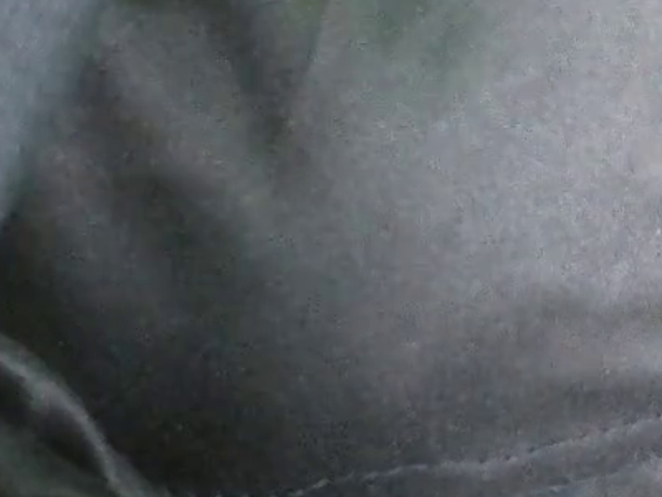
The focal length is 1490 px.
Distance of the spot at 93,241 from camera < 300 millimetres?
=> yes
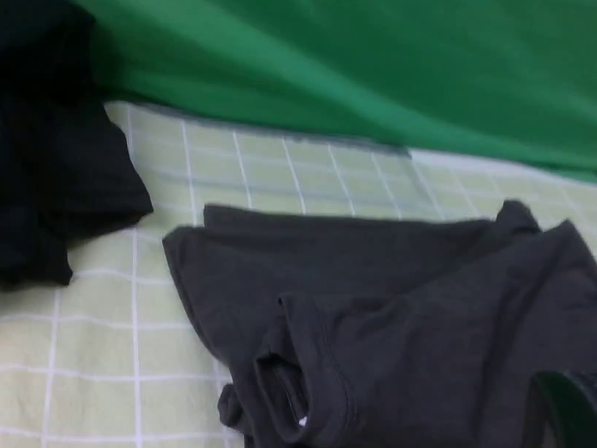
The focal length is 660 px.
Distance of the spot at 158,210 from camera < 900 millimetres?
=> yes
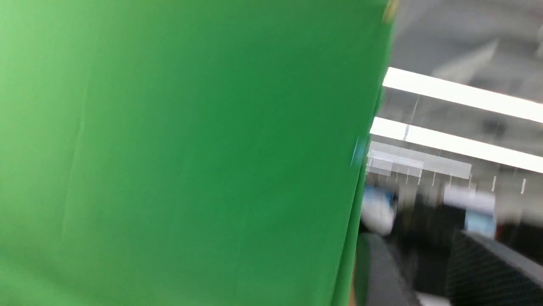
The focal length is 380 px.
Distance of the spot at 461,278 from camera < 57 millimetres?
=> no
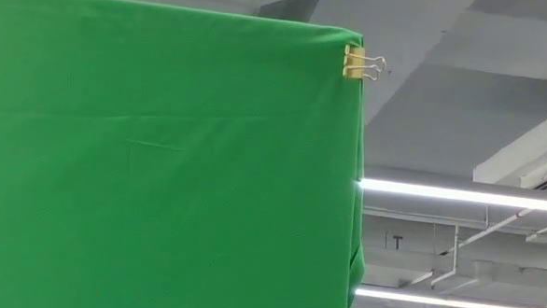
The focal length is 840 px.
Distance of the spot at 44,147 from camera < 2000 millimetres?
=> yes
